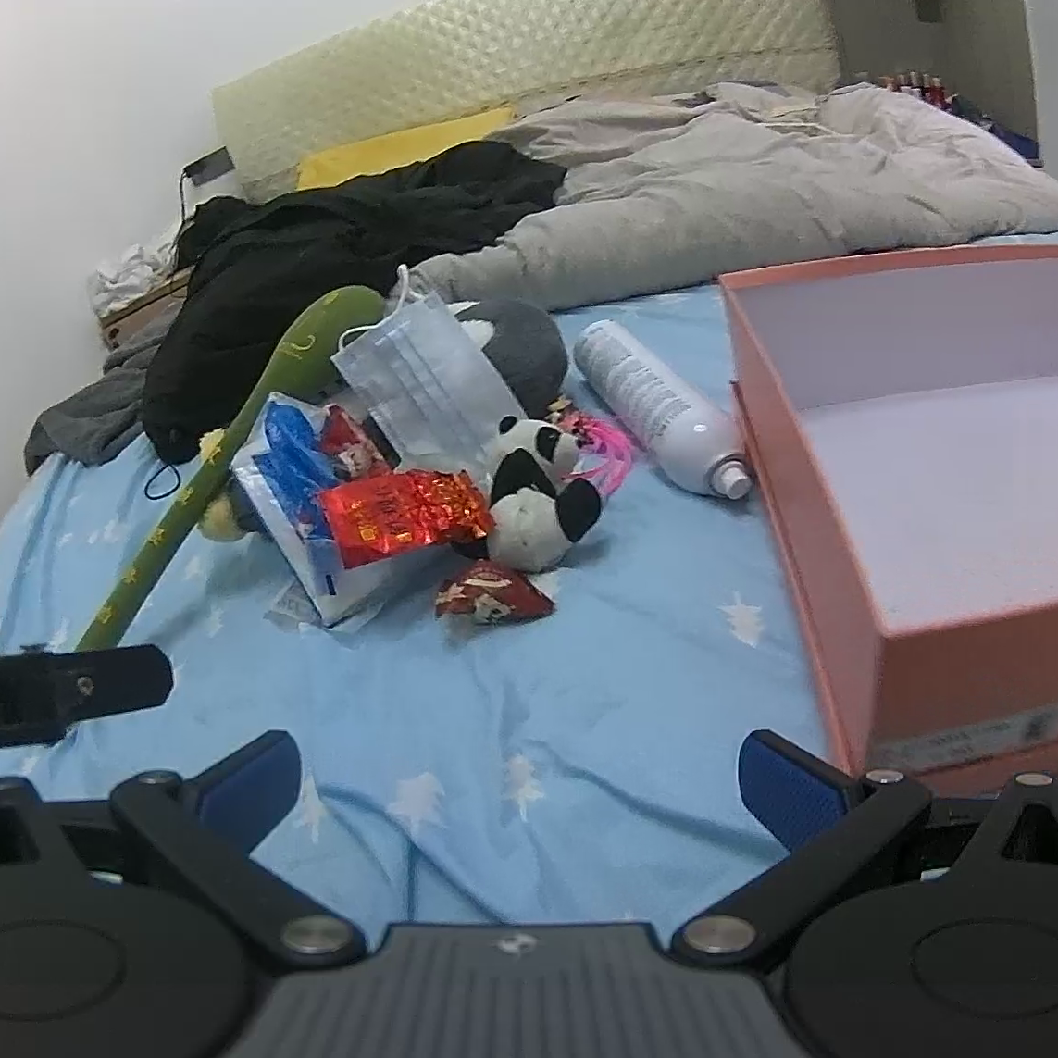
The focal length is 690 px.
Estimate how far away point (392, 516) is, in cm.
41.1
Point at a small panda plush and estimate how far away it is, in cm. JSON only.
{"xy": [542, 511], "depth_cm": 43.2}
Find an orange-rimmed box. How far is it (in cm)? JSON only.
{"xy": [1000, 453], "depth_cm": 38.9}
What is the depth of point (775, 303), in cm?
43.1
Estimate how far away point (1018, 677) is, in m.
0.188
